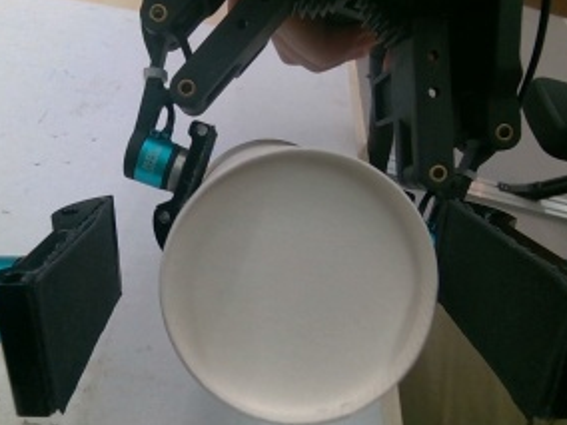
[request] Estimate the distance that separates point x=466, y=68 and point x=122, y=322. In meters, please. Use a full sentence.
[reply] Taking depth into account, point x=466, y=68 and point x=122, y=322 are 0.191 meters apart.
[request] Say the depth of point x=166, y=168. In meters, please. Use a full sentence.
[reply] Along the camera's viewing axis, point x=166, y=168 is 0.129 meters out.
[request] What's the distance from my viewpoint to point x=122, y=322, in meters? Use a full sentence.
[reply] Measured from the camera, point x=122, y=322 is 0.219 meters away.
[request] dist point x=246, y=420 to point x=504, y=272, in meters? Use a full sentence.
[reply] Measured in 3D, the distance from point x=246, y=420 to point x=504, y=272 is 0.159 meters.
[request] How much distance lies between point x=166, y=168 and point x=408, y=304, point to point, in meters? Use a full sentence.
[reply] The distance separating point x=166, y=168 and point x=408, y=304 is roughly 0.080 meters.
[request] how far away is point x=484, y=2 from the camera in this shot
In meters, please. Use a full sentence.
[reply] The camera sees point x=484, y=2 at a depth of 0.131 meters.
